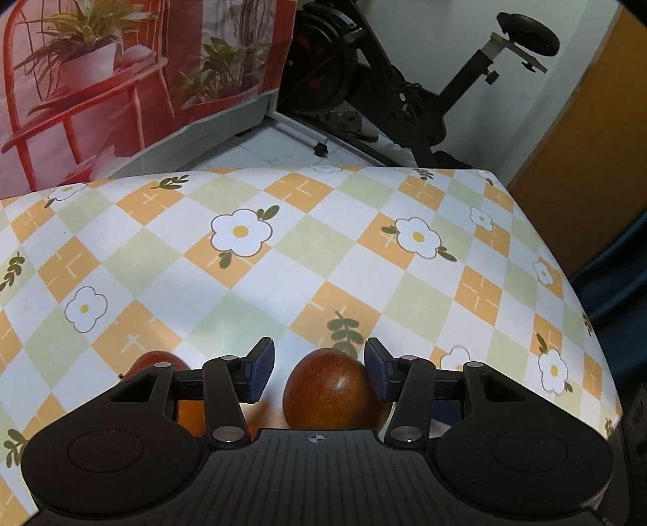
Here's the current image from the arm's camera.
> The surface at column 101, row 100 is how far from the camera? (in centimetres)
50.0 cm
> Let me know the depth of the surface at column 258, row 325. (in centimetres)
22.5 cm
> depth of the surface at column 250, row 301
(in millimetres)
235 mm
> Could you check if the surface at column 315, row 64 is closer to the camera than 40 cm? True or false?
false
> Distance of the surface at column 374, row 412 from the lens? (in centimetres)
14.4 cm
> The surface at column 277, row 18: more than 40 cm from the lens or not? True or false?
true
